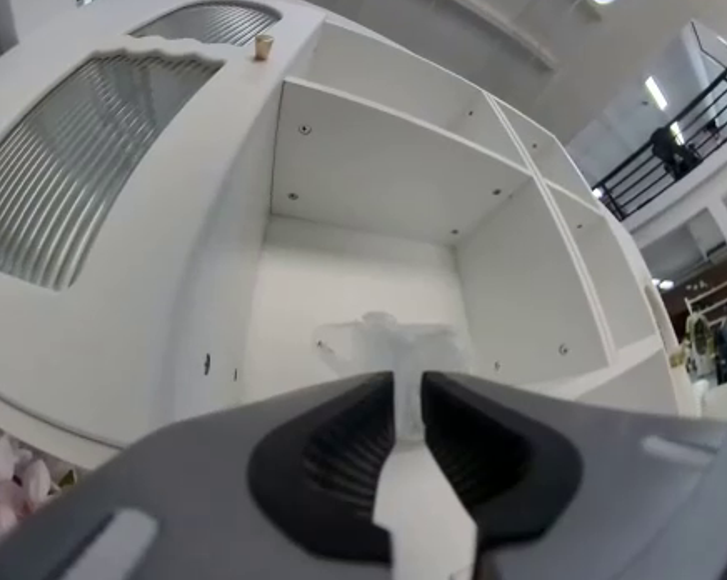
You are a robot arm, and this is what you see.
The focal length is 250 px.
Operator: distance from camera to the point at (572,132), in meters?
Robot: 3.027
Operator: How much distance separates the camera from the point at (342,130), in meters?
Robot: 0.274
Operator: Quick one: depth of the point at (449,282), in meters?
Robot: 0.497
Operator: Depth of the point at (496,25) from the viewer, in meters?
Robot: 2.223
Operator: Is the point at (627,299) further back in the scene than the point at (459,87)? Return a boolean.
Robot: False
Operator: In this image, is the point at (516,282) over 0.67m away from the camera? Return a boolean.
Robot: False
